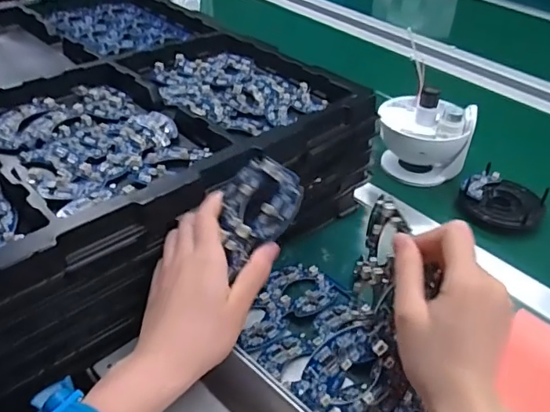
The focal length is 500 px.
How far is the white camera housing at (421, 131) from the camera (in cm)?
66.3
